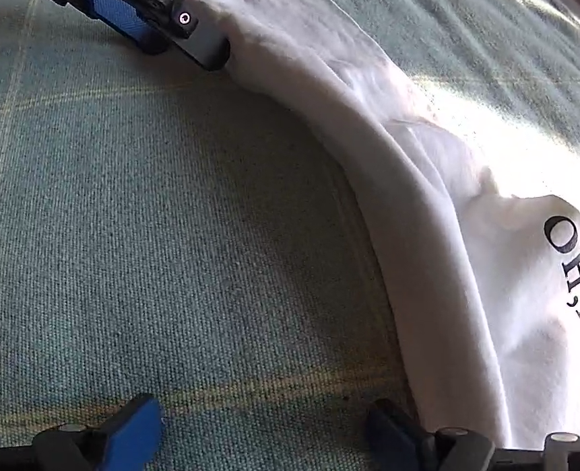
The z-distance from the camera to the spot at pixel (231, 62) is 23.9 centimetres.
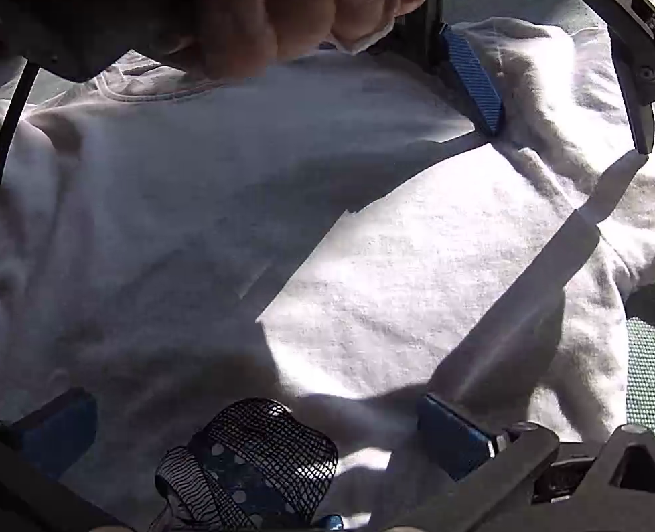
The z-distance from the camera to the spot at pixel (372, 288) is 17.9 centimetres.
